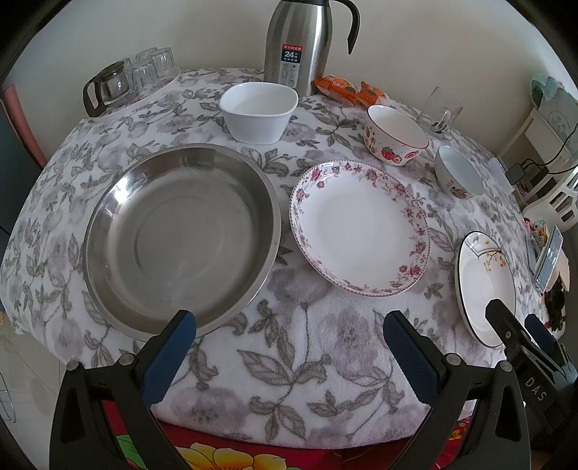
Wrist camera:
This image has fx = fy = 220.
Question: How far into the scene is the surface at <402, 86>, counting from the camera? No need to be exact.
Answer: Approx. 17 inches.

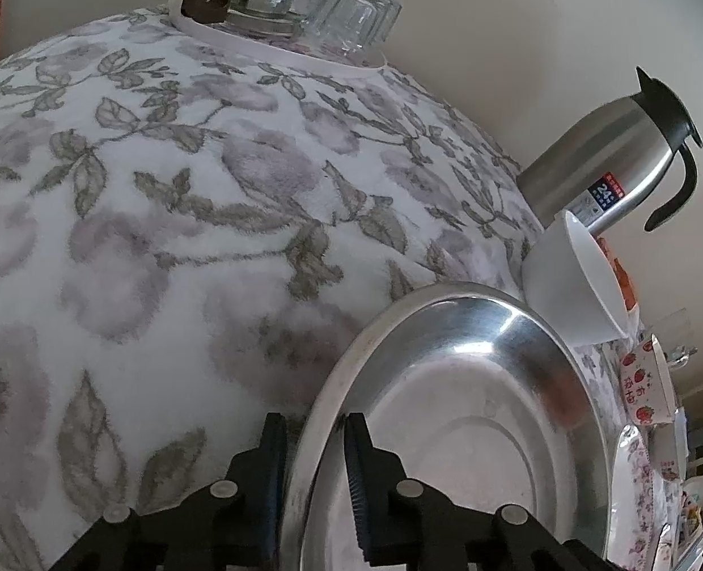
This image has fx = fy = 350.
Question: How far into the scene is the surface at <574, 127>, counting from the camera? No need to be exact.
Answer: Approx. 13 inches.

